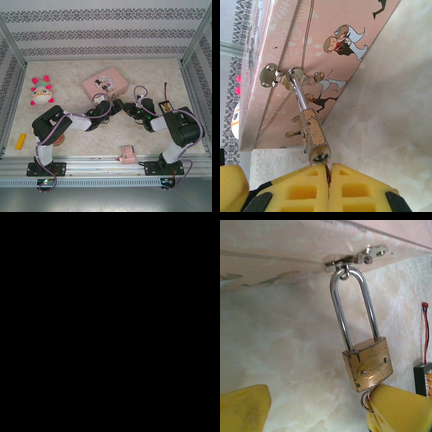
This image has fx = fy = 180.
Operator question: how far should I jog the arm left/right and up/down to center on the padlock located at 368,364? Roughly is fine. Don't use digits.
One centimetre to the right, zero centimetres up.
